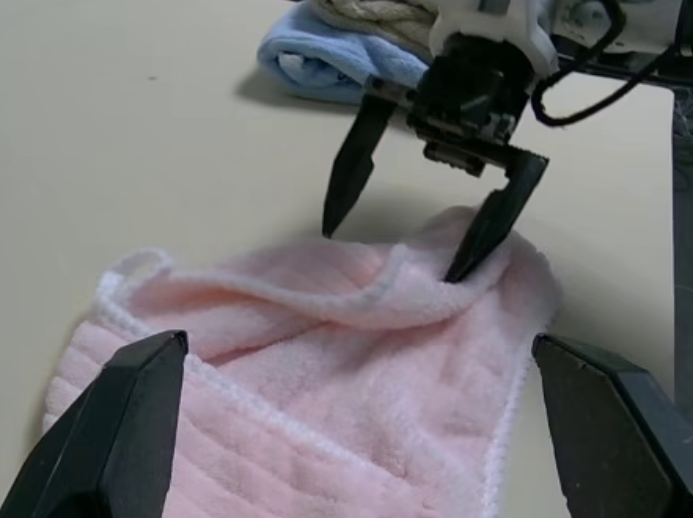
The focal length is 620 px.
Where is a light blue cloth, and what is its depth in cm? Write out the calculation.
Pixel: (324, 62)
Opposite edges: (323, 99), (354, 34)
Size in the image = sqrt((354 - 323)^2 + (99 - 34)^2) = 72 px
Physical size: about 5.6 cm
Depth = focal length * physical size / size in the image = 620 * 5.6 / 72 = 48.2 cm
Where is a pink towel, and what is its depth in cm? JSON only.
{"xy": [351, 390], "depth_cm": 26.8}
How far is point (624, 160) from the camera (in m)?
0.487
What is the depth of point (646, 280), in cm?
36.6
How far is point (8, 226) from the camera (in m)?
0.345
